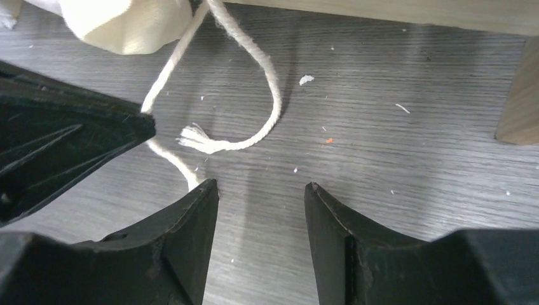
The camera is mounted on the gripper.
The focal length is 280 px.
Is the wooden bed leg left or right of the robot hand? Right
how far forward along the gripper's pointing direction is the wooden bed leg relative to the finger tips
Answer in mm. 9 mm
